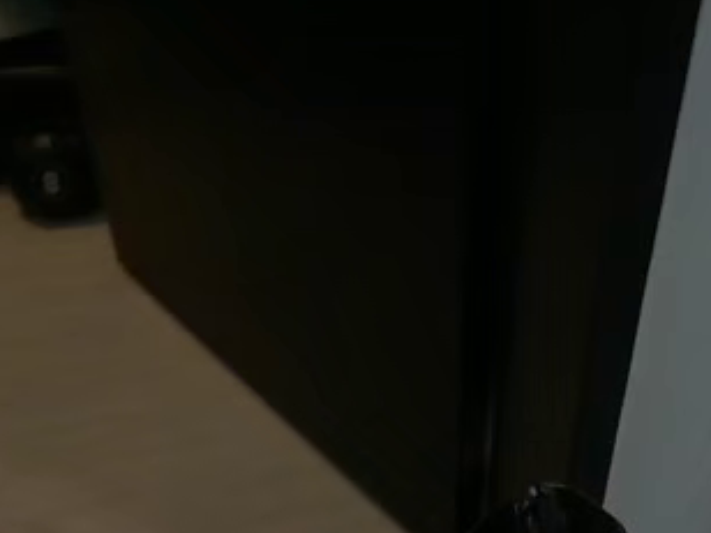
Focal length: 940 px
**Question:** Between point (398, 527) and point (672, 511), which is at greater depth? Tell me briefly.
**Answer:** My answer is point (398, 527).

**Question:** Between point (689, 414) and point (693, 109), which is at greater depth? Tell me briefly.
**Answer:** My answer is point (689, 414).

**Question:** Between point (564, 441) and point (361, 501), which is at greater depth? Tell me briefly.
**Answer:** My answer is point (361, 501).

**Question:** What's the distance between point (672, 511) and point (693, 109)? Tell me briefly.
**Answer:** About 35.5 cm apart.

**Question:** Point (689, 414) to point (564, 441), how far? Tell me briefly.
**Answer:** Around 9.4 cm, point to point.

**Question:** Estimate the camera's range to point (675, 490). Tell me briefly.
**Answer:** I'd say 67.3 cm.

